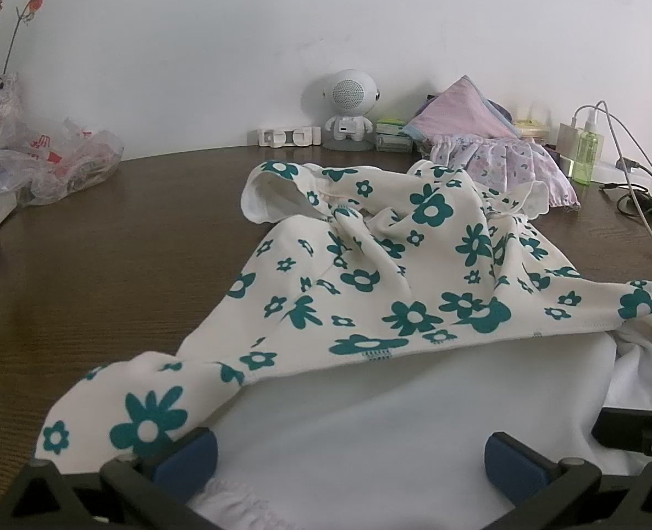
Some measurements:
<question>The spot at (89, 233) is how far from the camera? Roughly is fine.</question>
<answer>around 362mm</answer>
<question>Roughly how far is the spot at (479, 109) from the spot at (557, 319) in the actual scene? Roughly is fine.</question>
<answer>around 457mm</answer>
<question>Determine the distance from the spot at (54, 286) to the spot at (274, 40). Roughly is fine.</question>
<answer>around 508mm</answer>
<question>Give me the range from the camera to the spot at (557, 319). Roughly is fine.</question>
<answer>around 176mm</answer>
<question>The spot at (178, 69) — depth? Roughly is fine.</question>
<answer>around 607mm</answer>
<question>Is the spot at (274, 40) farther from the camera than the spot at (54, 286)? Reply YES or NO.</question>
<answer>YES</answer>
